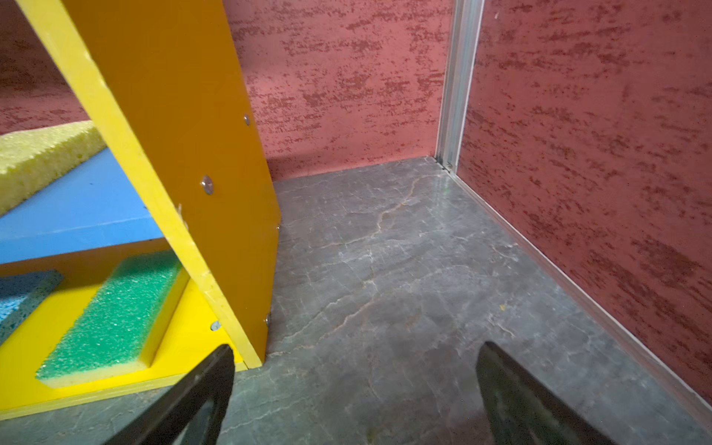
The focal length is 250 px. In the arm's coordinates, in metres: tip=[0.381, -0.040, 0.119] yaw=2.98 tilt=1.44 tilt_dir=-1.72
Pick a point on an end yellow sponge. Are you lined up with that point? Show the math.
End yellow sponge: at (60, 153)
Where the gripper would land, going straight down: below the image
Gap right in the image: about -0.184 m
Gap up in the image: about 0.110 m
Image right, in the arm's axes = (cos(yaw), sin(yaw)) = (cos(2.98), sin(2.98)) = (-0.987, 0.161)
Image up, in the arm's axes = (-sin(yaw), cos(yaw)) = (-0.161, -0.987)
Move = gap right * image right + gap up * image up = -0.184 * (-0.987, 0.161) + 0.110 * (-0.161, -0.987) = (0.164, -0.138) m
Goal = tip + move = (0.381, -0.040) + (0.164, -0.138) = (0.545, -0.178) m
Distance to move = sqrt(0.164^2 + (-0.138)^2) = 0.214 m
Lined up (within 0.02 m)? 0.214 >= 0.02, so no
